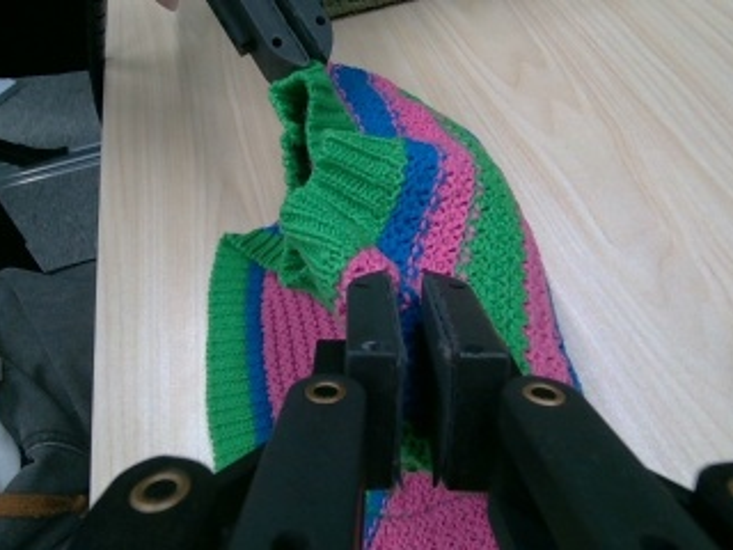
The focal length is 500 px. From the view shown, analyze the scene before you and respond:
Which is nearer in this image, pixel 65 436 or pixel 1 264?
pixel 65 436

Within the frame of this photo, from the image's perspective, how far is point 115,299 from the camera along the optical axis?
0.23m

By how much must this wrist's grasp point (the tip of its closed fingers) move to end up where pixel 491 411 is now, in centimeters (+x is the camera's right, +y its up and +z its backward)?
(1.3, -1.4, 3.7)

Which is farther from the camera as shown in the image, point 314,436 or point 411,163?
point 411,163

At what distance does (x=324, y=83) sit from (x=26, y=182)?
4.479 feet

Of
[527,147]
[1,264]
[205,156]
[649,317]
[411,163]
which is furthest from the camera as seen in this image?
[1,264]

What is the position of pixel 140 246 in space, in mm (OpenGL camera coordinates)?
(-112, 14, -244)

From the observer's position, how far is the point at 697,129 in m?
0.25

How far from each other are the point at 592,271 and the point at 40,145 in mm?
1455

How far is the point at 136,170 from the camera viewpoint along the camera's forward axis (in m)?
0.27

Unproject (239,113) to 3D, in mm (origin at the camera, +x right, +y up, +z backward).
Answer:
(-75, 95, -289)

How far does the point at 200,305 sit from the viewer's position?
0.22 m

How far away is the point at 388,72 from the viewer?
11.61 inches

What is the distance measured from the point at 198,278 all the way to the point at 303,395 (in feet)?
0.58

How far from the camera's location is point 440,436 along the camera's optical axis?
0.08 meters

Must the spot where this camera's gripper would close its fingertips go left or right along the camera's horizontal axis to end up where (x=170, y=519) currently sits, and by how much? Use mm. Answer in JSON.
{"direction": "left", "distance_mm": 26}

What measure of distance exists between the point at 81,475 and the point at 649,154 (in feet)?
1.14

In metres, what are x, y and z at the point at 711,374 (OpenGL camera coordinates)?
(0.126, -0.037, -0.184)

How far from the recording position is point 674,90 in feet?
0.86

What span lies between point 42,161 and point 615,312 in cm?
142.1

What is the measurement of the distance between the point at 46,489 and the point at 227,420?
0.18 metres

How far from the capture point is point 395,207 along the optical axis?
12.9cm

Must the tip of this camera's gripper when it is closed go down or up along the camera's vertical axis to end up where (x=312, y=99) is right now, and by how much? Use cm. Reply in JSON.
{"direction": "up", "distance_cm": 6.0}

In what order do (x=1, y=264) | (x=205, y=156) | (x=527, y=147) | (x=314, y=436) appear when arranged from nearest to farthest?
(x=314, y=436)
(x=527, y=147)
(x=205, y=156)
(x=1, y=264)

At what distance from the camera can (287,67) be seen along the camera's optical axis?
6.14 inches

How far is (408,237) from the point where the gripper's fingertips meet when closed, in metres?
0.02

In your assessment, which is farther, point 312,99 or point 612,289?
point 612,289
